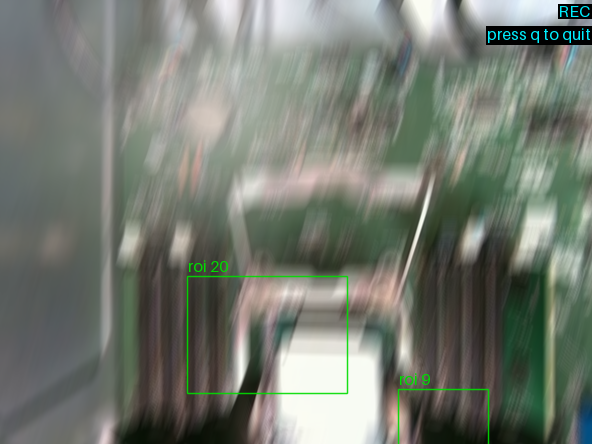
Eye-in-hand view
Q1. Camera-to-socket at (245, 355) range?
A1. The socket at (245, 355) lies at roughly 16.1 cm from the camera.

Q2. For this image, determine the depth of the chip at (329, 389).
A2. The chip at (329, 389) appears at a camera distance of 15.0 cm.

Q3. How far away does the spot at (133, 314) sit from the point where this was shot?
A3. The range from the camera to the spot at (133, 314) is 16.2 cm.

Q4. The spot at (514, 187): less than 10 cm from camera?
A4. no

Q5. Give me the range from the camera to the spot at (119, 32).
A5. The camera's distance to the spot at (119, 32) comes out to 16.2 cm.

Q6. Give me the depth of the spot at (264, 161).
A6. Along the camera's viewing axis, the spot at (264, 161) is 16.2 cm out.

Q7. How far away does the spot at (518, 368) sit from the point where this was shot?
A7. From where the picture was taken, the spot at (518, 368) is about 14.2 cm away.

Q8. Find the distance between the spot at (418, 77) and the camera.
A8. The spot at (418, 77) lies at roughly 16.0 cm from the camera.

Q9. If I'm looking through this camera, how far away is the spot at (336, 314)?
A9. The range from the camera to the spot at (336, 314) is 15.6 cm.

